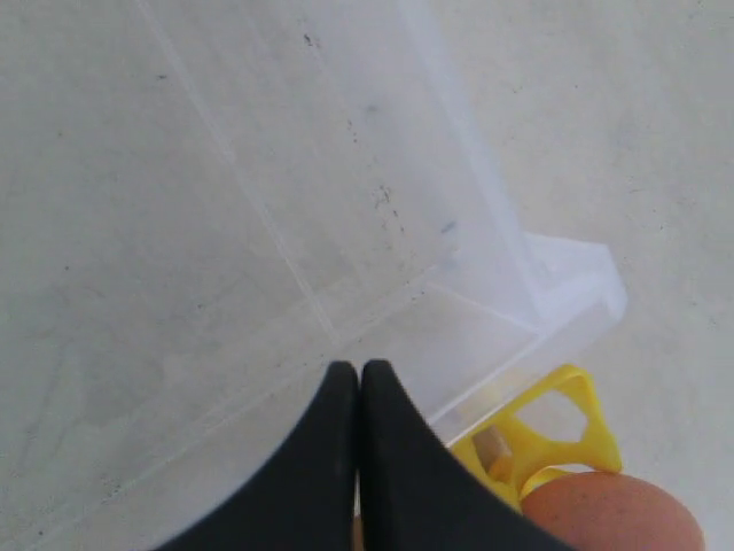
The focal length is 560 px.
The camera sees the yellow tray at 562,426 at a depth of 0.23 metres.
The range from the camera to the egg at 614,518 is 0.17 metres.
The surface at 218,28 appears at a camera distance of 0.16 metres.
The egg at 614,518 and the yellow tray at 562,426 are 0.06 metres apart.
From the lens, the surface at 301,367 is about 0.19 metres away.
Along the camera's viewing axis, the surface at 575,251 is 0.22 metres out.
